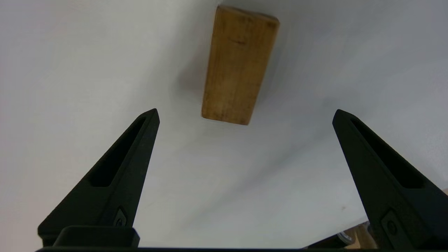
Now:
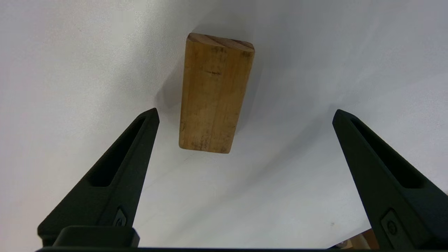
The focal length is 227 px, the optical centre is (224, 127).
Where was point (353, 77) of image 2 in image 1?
[366, 62]
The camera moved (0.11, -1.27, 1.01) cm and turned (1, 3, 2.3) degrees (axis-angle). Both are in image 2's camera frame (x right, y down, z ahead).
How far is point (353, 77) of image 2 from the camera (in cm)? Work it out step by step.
Same point in image 1: (366, 62)
Lens distortion: small
Corrected for the turn = (366, 62) rotated by (-1, -3, -2.3) degrees = (347, 63)
Disparity in y = 63 − 77 = -14 px
Pixels from centre = 63 − 127 = -64 px
Depth = (focal length × move down − pixels from centre × move ahead) ÷ disparity = (227 × (-1.27) − (-64) × 1.01) ÷ (-14) = (-288.29 − (-64.64)) ÷ (-14) = -223.65 ÷ (-14) = 16.0 cm
